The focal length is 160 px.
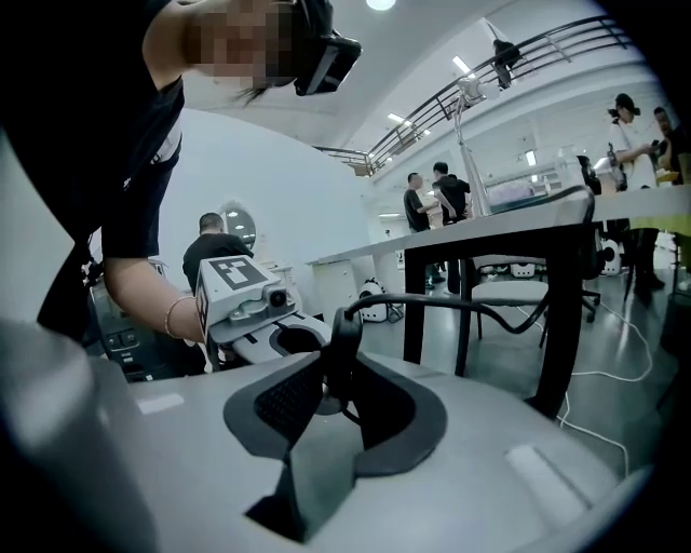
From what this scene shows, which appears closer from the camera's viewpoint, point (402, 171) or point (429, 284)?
point (429, 284)

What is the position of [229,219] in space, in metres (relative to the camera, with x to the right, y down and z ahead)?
(-1.169, -0.551, 1.482)

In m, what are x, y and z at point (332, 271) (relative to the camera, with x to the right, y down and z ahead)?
(-0.081, -0.006, 1.443)

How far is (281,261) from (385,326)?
1.24 metres

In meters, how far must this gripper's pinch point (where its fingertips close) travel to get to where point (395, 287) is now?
1.78

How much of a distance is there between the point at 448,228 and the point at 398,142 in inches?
182.29

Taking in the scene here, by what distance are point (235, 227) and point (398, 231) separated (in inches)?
265.53

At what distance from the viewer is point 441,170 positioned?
5.442ft

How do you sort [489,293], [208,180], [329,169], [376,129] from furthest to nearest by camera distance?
[376,129] > [329,169] > [208,180] > [489,293]

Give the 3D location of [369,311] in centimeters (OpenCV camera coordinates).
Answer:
(29.0, 39.9, 161.8)

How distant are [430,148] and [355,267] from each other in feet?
9.34

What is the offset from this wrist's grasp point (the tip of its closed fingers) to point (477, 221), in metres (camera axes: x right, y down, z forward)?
(0.115, -0.093, -0.002)

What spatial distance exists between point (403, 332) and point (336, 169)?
2200 millimetres

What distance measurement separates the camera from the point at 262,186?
1640 millimetres

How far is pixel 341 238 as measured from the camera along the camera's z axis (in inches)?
82.65

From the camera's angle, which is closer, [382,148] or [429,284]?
[429,284]

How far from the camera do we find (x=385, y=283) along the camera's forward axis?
5.775ft

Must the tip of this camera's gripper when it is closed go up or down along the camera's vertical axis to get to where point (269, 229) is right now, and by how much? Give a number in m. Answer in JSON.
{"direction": "up", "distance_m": 0.523}

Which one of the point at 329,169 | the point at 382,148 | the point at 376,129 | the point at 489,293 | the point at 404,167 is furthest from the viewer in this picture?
the point at 376,129

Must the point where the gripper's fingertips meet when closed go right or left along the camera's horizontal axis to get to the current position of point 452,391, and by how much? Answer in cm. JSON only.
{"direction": "right", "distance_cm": 5.0}

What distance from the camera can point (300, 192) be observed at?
1.85 metres

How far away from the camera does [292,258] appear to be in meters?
1.80

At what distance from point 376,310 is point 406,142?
3.98 metres

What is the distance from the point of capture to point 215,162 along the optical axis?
4.465ft

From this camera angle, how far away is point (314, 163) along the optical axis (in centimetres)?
193.1

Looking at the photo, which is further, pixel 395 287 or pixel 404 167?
pixel 404 167

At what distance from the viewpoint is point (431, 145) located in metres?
2.42
